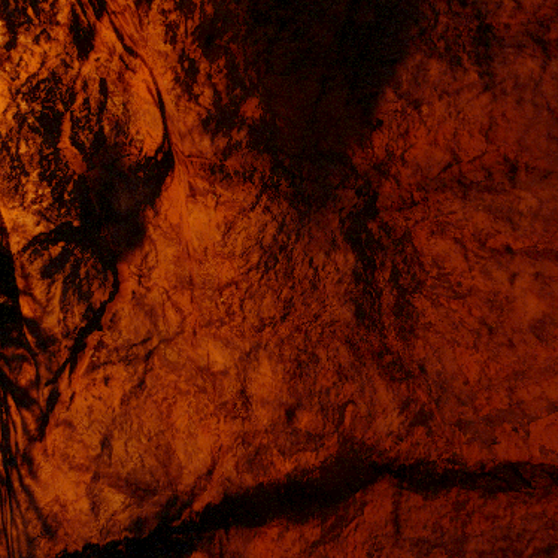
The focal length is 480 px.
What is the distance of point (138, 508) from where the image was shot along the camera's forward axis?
6.14 ft

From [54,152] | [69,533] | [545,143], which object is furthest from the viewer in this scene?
[69,533]

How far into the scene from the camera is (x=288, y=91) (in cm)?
160

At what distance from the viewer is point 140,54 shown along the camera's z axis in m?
1.63

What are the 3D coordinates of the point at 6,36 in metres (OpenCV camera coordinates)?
(-1.02, -0.91, 1.65)

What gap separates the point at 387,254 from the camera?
170 centimetres

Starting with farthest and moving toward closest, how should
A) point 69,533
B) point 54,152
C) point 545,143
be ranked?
point 69,533, point 54,152, point 545,143

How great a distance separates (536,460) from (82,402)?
1.59 metres

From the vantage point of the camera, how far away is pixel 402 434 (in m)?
1.64

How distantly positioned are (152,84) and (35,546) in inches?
74.0

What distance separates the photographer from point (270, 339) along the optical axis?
5.51ft

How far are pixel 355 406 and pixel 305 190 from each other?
2.47 feet

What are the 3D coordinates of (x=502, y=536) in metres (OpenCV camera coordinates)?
(0.66, 0.75, 1.53)

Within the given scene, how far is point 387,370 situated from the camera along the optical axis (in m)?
1.67

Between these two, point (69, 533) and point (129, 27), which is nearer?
point (129, 27)

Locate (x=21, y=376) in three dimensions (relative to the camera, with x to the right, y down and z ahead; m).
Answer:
(-1.07, 0.40, 1.98)

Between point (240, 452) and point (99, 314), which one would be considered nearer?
point (240, 452)

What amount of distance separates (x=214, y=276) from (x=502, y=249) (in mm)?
970

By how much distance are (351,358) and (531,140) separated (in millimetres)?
935

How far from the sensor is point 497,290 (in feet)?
5.18

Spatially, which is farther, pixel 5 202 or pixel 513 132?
pixel 5 202

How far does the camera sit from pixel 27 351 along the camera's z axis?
197 centimetres

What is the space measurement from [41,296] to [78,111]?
73cm
